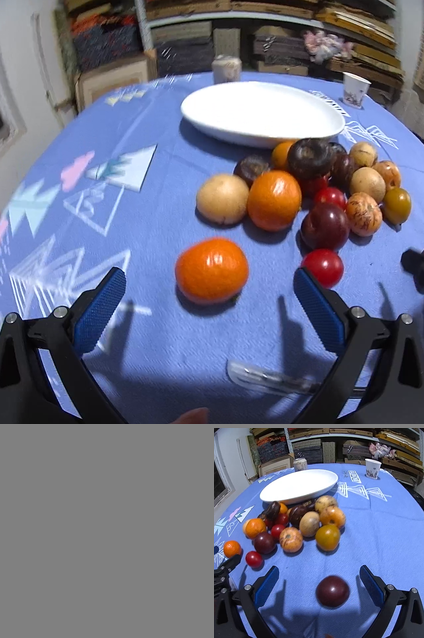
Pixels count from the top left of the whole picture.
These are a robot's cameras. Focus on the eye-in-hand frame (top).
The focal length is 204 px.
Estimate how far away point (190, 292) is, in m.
0.109
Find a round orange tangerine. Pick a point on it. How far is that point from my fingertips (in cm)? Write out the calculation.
Where the fingertips would meet: pixel (208, 265), depth ≈ 13.1 cm
Round orange tangerine: pixel (211, 270), depth ≈ 10.7 cm
Forward = object depth - fingertip depth = 10.7 - 13.1 = -2.4 cm
Right of the fingertips ≈ 0.2 cm
Down from the fingertips ≈ -0.4 cm
Distance = √(forward² + right² + down²) = √((-2.4)² + 0.2² + (-0.4)²) = 2.4 cm
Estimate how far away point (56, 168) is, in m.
0.277
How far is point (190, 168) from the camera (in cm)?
22.9
